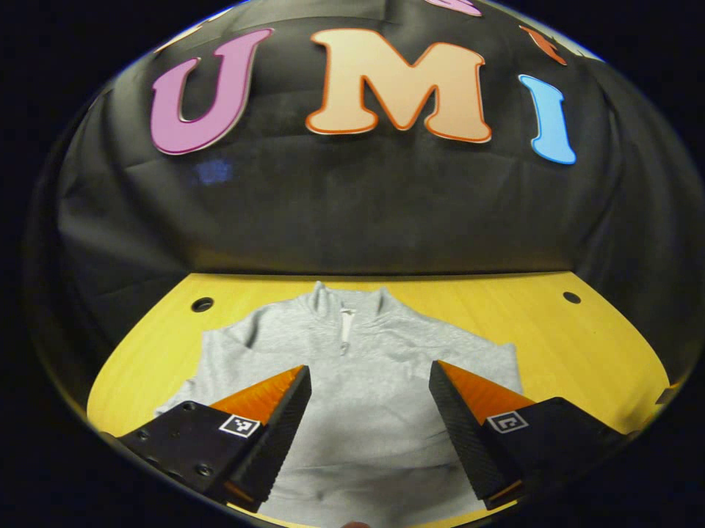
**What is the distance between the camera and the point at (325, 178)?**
39.6 centimeters

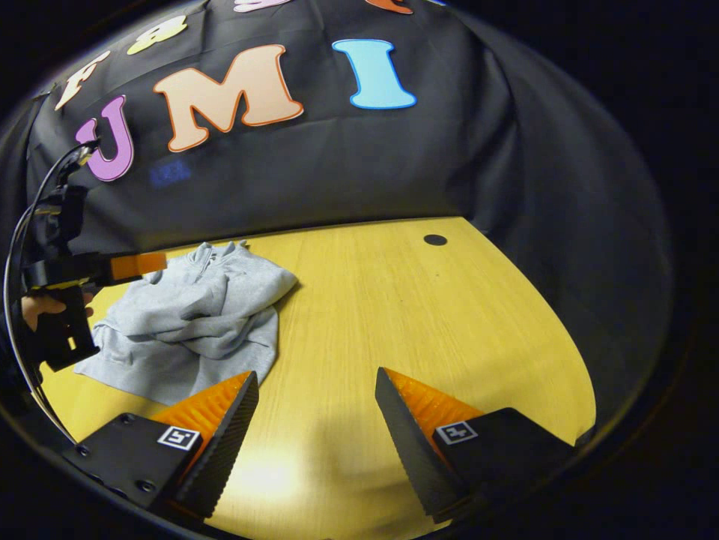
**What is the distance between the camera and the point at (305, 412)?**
22.6 centimeters

